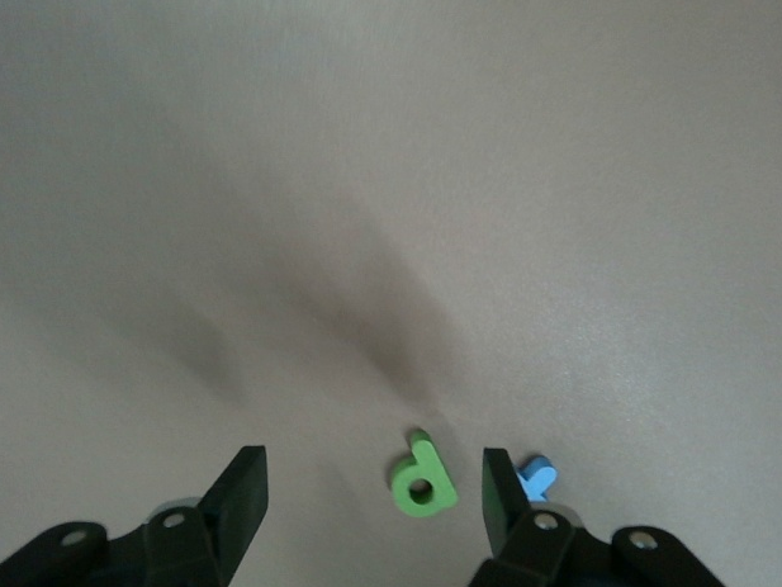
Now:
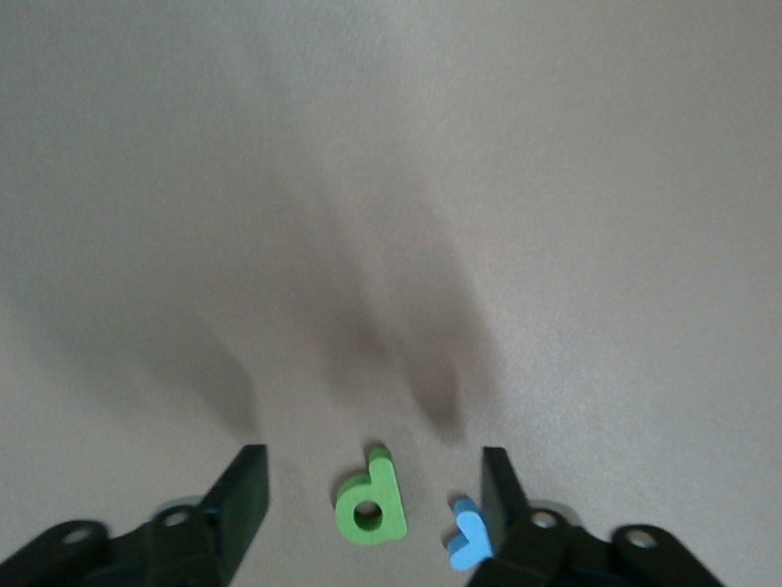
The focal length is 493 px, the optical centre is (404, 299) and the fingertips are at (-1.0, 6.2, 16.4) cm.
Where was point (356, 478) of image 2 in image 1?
[405, 461]
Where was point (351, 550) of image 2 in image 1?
[413, 523]
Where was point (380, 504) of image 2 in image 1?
[429, 480]
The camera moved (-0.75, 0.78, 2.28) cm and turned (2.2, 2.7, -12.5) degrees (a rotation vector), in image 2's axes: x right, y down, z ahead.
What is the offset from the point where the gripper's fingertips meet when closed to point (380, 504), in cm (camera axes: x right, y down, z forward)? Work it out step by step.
Match in image 1: (429, 480)
Lens distortion: small
Corrected for the turn = (429, 480) rotated by (-2.2, -2.7, 12.5) degrees = (364, 500)
Shift in x = 364 - 380 = -16 px
Pixels from centre = 364 - 404 = -40 px
Depth = (focal length * move right - pixels from centre * move ahead) / shift = (493 * (-0.75) - (-40) * 2.28) / (-16) = (-369.75 - (-91.2)) / (-16) = -278.55 / (-16) = 17.4 cm
Right of the camera = (x - centre x) * depth / focal length = (380 - 404) * 17.4 / 493 = -0.8 cm
Down from the camera = (y - centre y) * depth / focal length = (504 - 299) * 17.4 / 493 = 7.2 cm
Offset = (right, down, depth) - fingertips = (-0.8, 7.2, 17.4) - (-1.0, 6.2, 16.4) = (0.2, 1.0, 1.0) cm
Between the fingers? maybe
